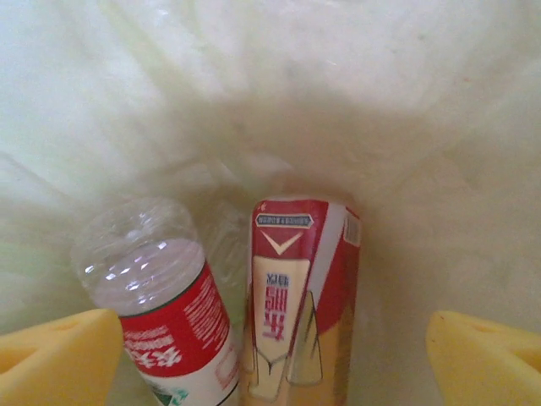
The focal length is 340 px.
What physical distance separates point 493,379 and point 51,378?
89mm

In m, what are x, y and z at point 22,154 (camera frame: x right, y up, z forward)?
(-0.114, 0.023, 0.153)

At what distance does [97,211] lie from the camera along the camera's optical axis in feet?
0.654

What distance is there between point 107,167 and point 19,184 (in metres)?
0.041

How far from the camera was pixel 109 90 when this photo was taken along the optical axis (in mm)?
148

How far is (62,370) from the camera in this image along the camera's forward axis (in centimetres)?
6.9

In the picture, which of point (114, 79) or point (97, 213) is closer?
point (114, 79)

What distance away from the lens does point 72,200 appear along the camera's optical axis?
18.5 centimetres

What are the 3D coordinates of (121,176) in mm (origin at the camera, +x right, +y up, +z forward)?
(-85, 16, 191)

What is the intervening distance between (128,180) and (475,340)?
0.599 feet

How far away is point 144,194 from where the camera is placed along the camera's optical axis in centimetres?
20.6

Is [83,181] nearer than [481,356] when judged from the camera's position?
No

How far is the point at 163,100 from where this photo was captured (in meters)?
0.158

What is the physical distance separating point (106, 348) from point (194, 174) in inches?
5.01

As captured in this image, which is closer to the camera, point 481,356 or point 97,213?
point 481,356

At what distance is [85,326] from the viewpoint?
0.079 meters

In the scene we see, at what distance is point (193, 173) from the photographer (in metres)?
0.200

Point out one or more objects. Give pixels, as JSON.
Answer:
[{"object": "red label", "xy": [165, 317]}]
